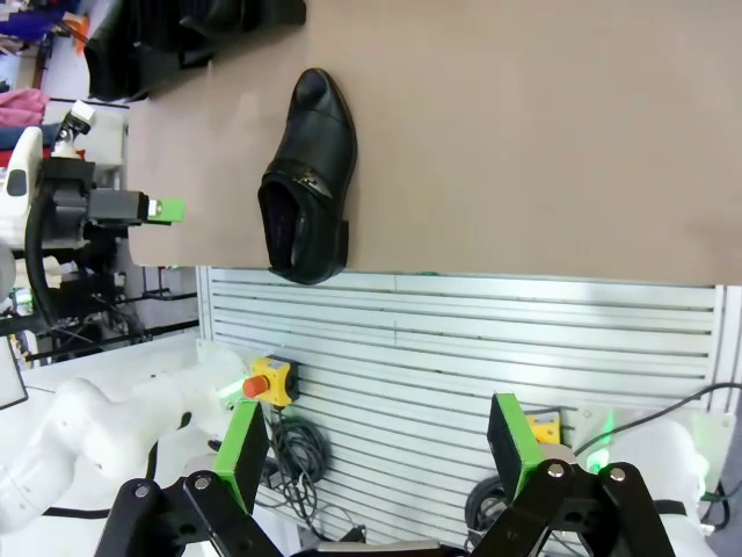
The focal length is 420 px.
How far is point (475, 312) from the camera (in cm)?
59.2
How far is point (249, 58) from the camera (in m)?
0.579
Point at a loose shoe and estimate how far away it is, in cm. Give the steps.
Pixel: (308, 174)
Edge pixels: (264, 171), (350, 179)
Apparent span = √((350 - 264)² + (179 - 171)²) = 86 px
Physical span ≈ 10.2 cm
Distance = focal length · physical span / apparent span = 420 · 10.2 / 86 = 49.8 cm
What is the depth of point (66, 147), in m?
0.347
